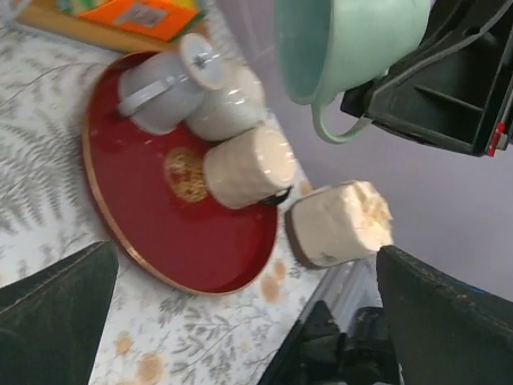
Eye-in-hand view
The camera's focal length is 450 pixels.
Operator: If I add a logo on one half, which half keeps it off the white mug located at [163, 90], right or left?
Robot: Right.
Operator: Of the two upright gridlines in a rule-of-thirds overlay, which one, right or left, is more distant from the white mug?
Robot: Right.
